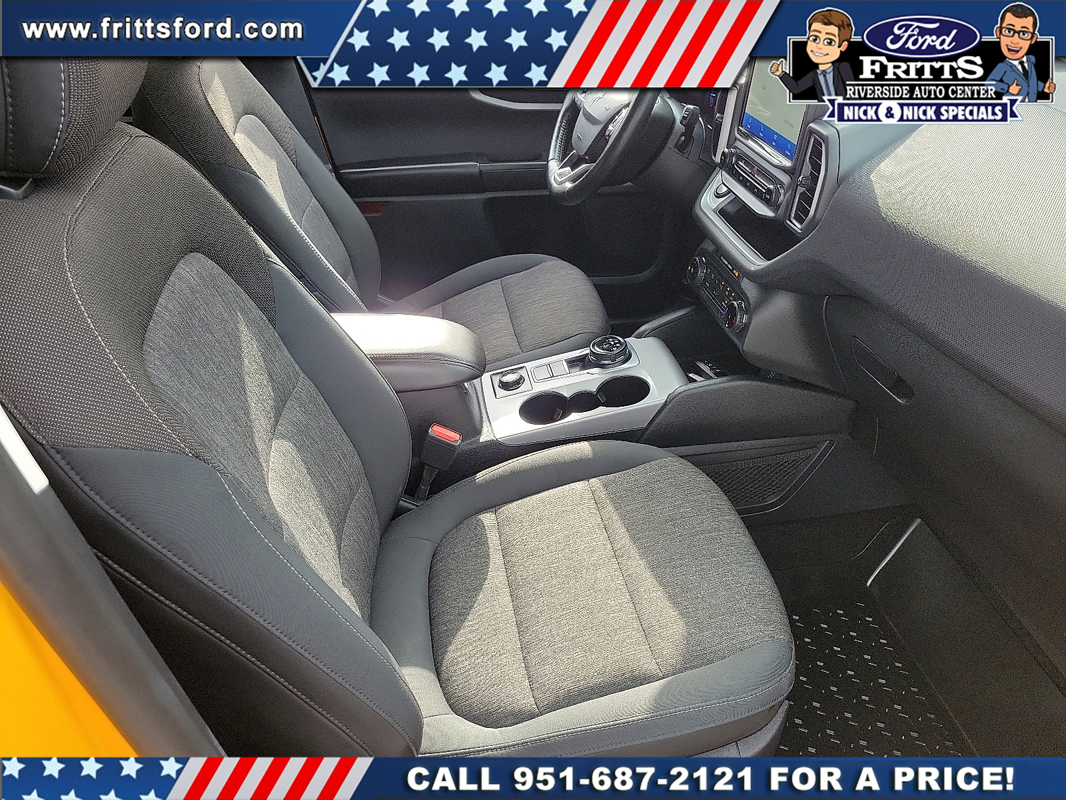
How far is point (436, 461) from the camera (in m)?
1.072
